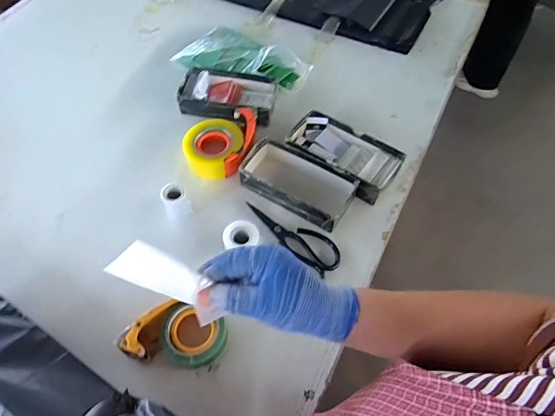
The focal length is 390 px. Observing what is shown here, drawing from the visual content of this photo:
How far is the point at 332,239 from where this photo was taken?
0.726 metres

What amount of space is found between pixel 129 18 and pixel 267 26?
0.369 metres

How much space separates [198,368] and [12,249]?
429 mm

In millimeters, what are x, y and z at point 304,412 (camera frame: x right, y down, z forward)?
(40, 305, 575)

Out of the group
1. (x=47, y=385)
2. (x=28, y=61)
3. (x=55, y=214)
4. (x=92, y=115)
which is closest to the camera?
(x=47, y=385)

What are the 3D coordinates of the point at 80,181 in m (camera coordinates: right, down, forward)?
(-0.401, -0.054, 0.783)

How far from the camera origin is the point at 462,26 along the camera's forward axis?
965mm

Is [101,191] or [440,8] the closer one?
[101,191]

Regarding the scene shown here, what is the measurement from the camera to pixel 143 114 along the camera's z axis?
864mm

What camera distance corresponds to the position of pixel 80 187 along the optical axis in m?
0.777

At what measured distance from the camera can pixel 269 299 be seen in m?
0.355

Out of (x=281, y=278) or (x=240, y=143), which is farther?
(x=240, y=143)

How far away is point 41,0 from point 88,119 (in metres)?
0.439

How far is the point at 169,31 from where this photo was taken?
3.333 ft

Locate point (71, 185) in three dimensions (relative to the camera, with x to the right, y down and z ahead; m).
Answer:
(-0.420, -0.045, 0.780)

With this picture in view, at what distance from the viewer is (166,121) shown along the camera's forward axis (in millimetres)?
847

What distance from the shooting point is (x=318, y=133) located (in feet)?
2.733

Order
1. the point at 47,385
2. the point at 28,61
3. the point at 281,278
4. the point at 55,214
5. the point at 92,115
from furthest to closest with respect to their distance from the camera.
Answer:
the point at 28,61
the point at 92,115
the point at 55,214
the point at 47,385
the point at 281,278

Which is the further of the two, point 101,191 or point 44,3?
point 44,3

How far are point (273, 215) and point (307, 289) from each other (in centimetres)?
39.7

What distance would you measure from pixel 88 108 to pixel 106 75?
120mm

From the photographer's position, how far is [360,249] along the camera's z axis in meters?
0.718

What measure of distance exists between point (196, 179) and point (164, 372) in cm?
36.2
